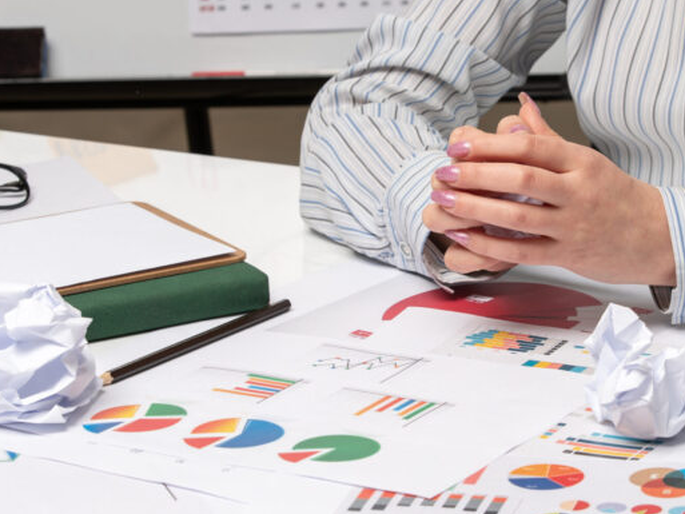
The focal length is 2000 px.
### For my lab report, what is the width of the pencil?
0.8 centimetres.

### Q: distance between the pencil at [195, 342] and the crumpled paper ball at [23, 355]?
13.4 centimetres.

